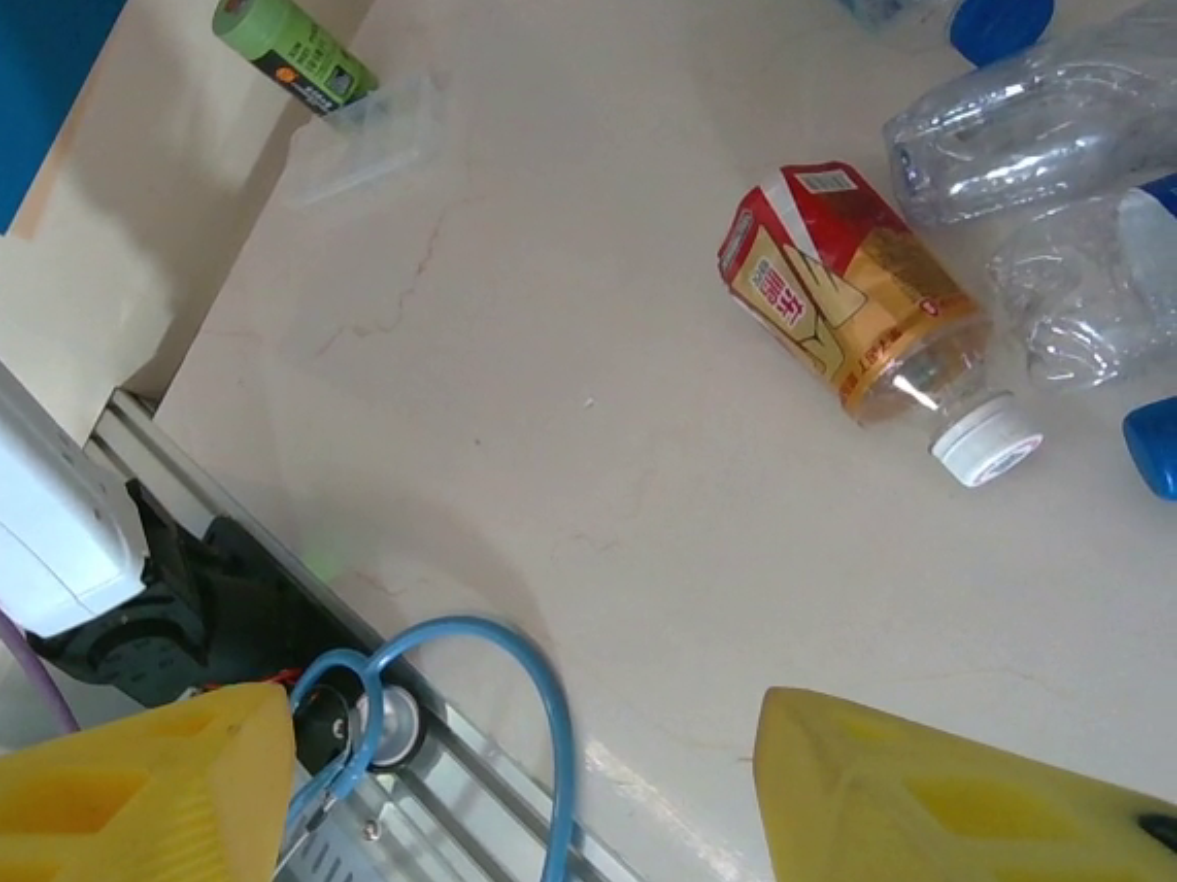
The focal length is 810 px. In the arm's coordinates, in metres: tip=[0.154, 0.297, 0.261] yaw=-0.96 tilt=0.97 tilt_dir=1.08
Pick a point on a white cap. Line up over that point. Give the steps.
White cap: at (992, 437)
Spot straight below the gripper: (903, 741)
Gap right in the image ≈ 0.048 m
Gap up in the image ≈ 0.092 m
Image right, in the arm's axes = (cos(yaw), sin(yaw)) = (cos(-0.96), sin(-0.96)) = (0.574, -0.819)
Image up, in the arm's axes = (-sin(yaw), cos(yaw)) = (0.819, 0.574)
Move = gap right × image right + gap up × image up = 0.048 × (0.574, -0.819) + 0.092 × (0.819, 0.574) = (0.103, 0.013) m
New position = tip + move = (0.154, 0.297) + (0.103, 0.013) = (0.257, 0.310) m
Distance to move = √(0.103² + 0.013²) = 0.104 m
Already lined up (within 0.02 m)? 0.104 ≥ 0.02, so no
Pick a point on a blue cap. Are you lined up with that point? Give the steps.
Blue cap: at (1004, 13)
Spot straight below the gripper: (903, 741)
Gap right in the image ≈ 0.080 m
Gap up in the image ≈ 0.256 m
Image right, in the arm's axes = (cos(yaw), sin(yaw)) = (cos(-0.96), sin(-0.96)) = (0.574, -0.819)
Image up, in the arm's axes = (-sin(yaw), cos(yaw)) = (0.819, 0.574)
Move = gap right × image right + gap up × image up = 0.080 × (0.574, -0.819) + 0.256 × (0.819, 0.574) = (0.256, 0.081) m
New position = tip + move = (0.154, 0.297) + (0.256, 0.081) = (0.410, 0.378) m
Distance to move = √(0.256² + 0.081²) = 0.269 m
Lined up (within 0.02 m)? 0.269 ≥ 0.02, so no
